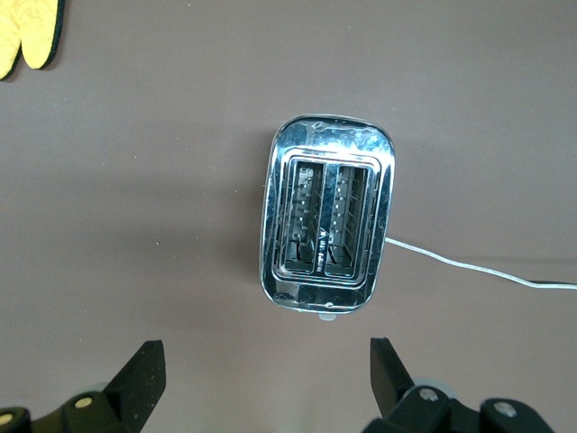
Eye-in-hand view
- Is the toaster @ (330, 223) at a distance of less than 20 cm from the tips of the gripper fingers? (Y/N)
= N
